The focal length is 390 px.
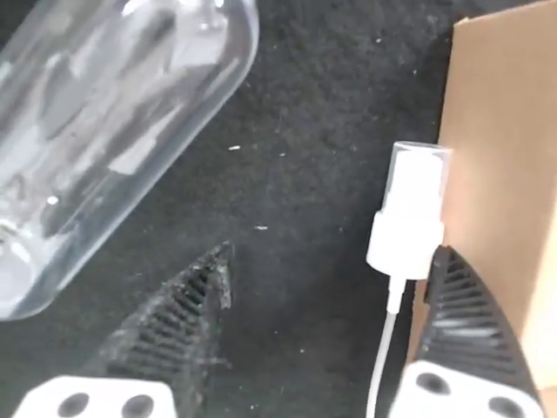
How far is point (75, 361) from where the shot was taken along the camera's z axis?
5.53 inches

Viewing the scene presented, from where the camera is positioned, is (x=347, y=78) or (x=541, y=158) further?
(x=347, y=78)

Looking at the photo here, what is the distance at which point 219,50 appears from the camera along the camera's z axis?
0.115 meters

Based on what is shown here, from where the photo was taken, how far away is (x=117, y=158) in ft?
0.395

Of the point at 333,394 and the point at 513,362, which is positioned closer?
the point at 513,362

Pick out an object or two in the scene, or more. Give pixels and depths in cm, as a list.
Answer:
- cardboard box [500, 131]: 10.4 cm

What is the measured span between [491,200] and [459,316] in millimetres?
36

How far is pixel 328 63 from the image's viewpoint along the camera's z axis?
4.78 inches

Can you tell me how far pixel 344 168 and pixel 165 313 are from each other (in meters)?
0.073

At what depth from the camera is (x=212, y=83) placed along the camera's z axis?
0.118 meters

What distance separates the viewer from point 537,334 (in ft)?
0.560

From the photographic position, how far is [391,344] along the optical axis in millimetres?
160

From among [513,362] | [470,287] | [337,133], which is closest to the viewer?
[513,362]

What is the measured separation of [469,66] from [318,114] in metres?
0.046

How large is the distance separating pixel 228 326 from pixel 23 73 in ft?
0.336

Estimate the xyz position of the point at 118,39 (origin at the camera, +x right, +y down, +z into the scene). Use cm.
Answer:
(-4.3, -4.6, 11.1)

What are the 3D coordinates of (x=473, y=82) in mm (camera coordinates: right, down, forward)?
(58, -36, 115)

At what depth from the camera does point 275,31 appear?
116 millimetres
